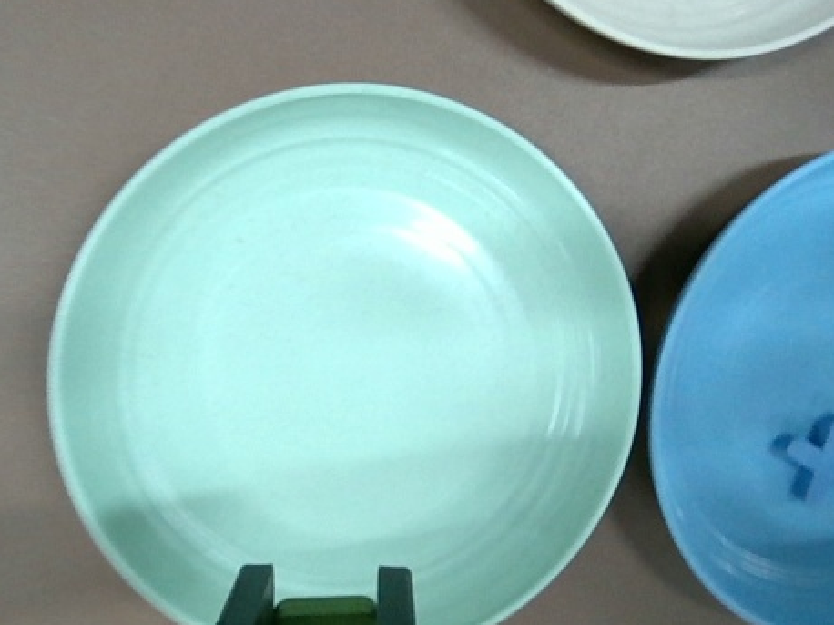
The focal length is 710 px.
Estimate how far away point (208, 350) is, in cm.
25.1
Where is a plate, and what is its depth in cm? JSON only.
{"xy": [345, 339], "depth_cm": 25.7}
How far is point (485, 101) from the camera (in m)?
0.255
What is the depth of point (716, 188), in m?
0.273
